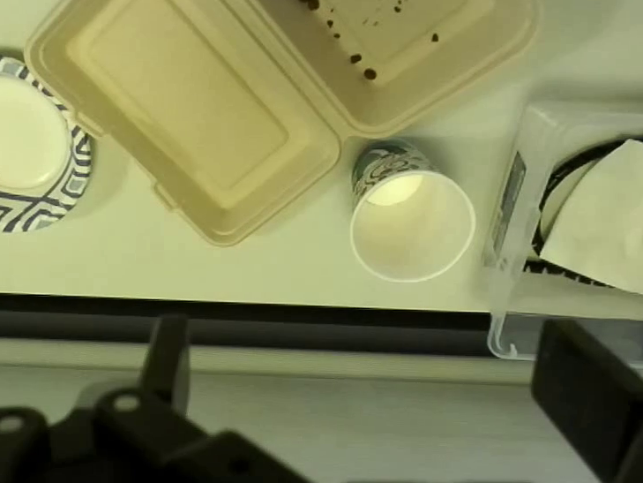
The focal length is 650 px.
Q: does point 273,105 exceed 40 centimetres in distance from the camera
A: yes
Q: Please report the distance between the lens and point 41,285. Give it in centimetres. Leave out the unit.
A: 59.6
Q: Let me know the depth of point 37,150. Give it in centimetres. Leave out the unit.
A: 53.0
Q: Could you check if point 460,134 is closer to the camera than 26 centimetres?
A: no
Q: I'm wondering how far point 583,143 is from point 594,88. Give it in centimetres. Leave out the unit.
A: 4.4
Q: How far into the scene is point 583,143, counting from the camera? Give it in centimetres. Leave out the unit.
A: 56.8
